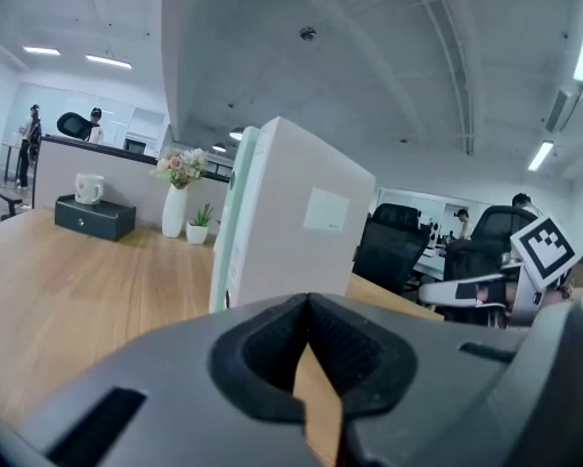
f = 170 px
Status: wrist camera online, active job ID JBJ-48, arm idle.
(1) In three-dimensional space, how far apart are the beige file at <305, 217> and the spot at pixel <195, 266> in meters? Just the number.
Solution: 0.37
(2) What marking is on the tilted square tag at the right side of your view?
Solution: a blocky black-and-white code pattern
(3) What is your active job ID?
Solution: My active job ID is JBJ-48.
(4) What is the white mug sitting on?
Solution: a dark box
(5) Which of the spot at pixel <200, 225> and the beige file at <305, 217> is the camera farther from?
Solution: spot at pixel <200, 225>
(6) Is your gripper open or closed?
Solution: My gripper is closed, with its fingertips together.
